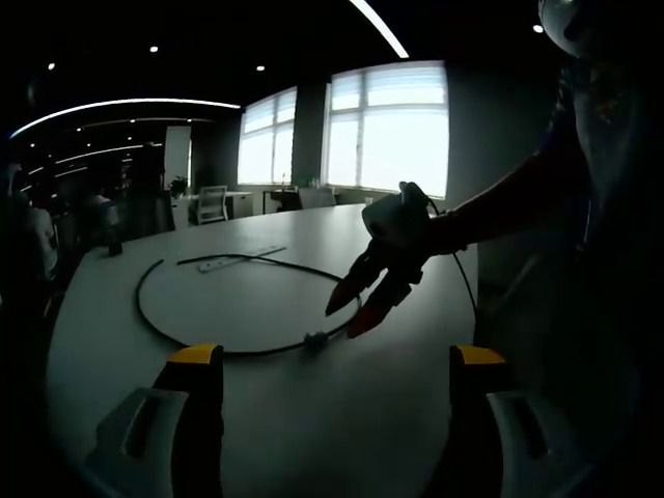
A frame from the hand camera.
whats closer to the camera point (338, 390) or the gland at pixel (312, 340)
point (338, 390)
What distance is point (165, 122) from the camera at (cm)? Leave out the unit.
386.0
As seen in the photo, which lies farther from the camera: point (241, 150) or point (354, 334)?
point (241, 150)
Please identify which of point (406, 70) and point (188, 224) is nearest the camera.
point (406, 70)
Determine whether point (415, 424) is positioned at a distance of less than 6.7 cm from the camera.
No.
